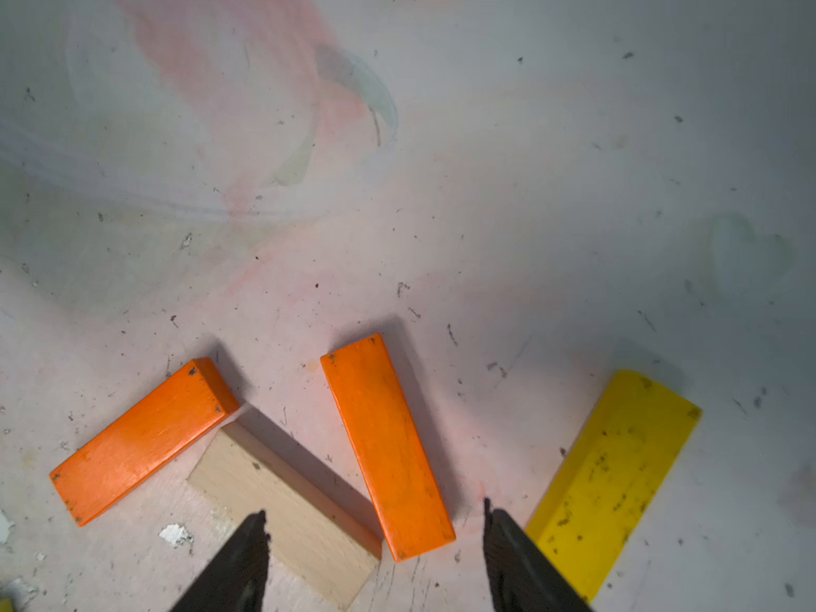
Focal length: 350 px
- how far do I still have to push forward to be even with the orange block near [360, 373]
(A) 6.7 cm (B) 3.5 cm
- A
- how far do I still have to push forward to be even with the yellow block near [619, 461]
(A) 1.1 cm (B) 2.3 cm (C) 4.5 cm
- C
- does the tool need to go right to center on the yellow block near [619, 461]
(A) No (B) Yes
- B
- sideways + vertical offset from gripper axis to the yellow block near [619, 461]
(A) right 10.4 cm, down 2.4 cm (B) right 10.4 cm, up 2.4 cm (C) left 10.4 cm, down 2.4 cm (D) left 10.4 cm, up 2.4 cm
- A
